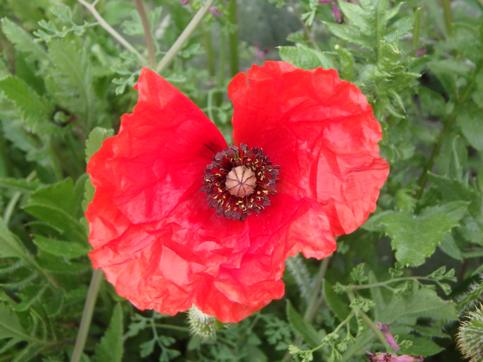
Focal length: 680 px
The 3D distance between the surface at [251, 218] and the green leaf located at [413, 234] comes to 4 cm.
The estimated depth of the green leaf located at [413, 234] from the camera is 18 cm.
From the surface at [261, 157] to the surface at [158, 121] it is 3 cm.
The camera depth at the surface at [158, 121] is 17 cm.
The z-distance from the camera to the surface at [251, 218] is 19 cm.
